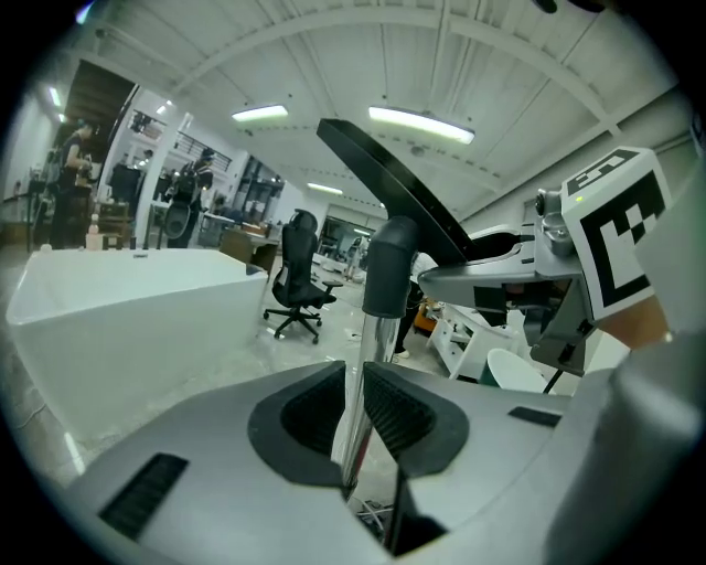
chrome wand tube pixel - <375, 337>
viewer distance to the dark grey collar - 0.13m
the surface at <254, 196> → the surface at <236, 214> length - 0.74m
